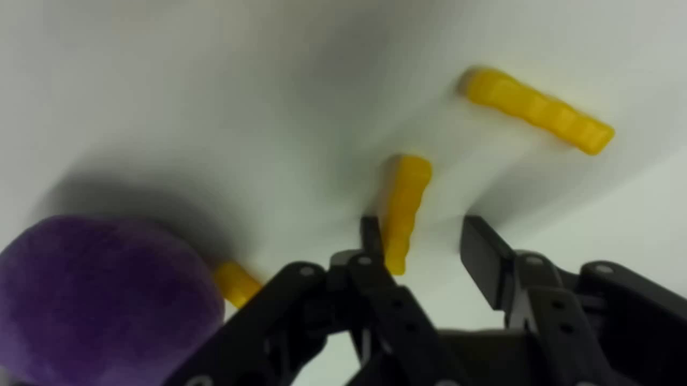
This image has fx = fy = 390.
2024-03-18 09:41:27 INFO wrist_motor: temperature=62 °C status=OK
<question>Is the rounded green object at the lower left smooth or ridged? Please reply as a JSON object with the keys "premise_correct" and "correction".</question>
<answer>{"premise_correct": false, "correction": "The rounded object at the lower left is purple, not green."}</answer>
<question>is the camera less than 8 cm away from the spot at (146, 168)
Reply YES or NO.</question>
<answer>NO</answer>
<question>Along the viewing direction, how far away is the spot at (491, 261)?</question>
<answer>13.6 cm</answer>
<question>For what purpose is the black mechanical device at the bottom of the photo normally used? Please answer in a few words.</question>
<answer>Grasping and moving objects.</answer>
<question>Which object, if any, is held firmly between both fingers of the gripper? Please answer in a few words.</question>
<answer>None; the fingers are apart.</answer>
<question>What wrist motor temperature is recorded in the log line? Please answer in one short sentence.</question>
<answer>The recorded wrist motor temperature is 62 °C.</answer>
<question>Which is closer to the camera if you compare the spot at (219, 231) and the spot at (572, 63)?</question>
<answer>The spot at (572, 63)</answer>
